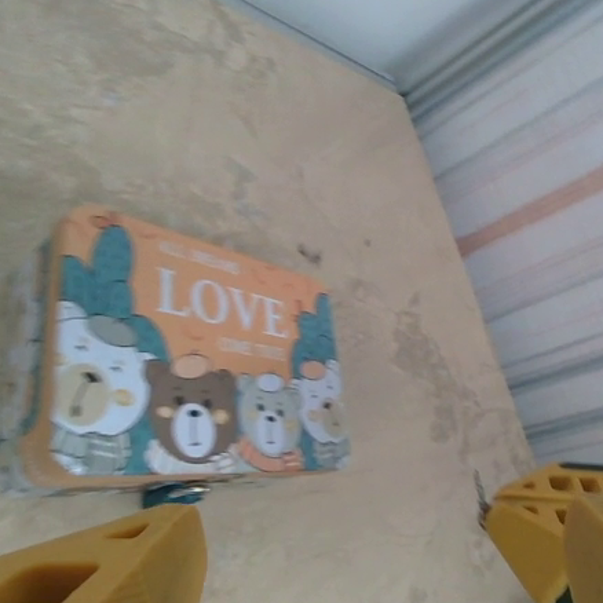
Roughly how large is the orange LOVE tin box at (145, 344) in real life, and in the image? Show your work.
True span: about 18.3 cm
Edge pixels: (6, 353), (333, 332)
Apparent span = sqrt((333 - 6)^2 + (353 - 332)^2) = 328 px
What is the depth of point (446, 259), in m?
0.716
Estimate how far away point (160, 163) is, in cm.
39.5
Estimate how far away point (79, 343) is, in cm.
22.9
